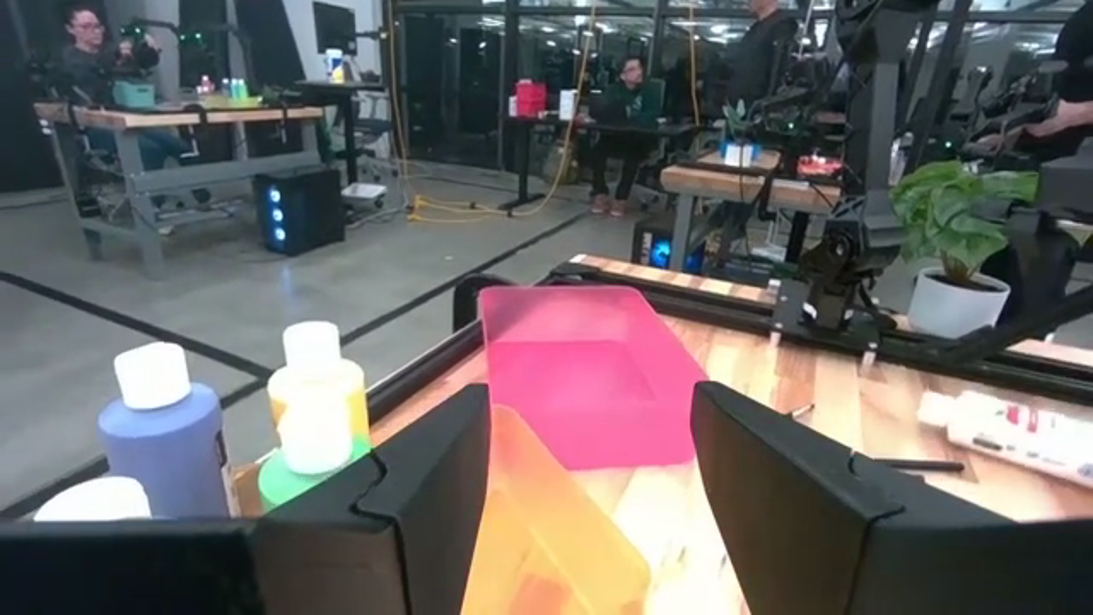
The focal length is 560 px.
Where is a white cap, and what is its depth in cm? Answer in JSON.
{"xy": [149, 366], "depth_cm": 25.8}
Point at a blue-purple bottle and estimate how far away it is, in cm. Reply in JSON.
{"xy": [161, 426], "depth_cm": 25.8}
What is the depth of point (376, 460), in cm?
7.1
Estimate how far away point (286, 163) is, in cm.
355.1
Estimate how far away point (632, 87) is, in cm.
381.0
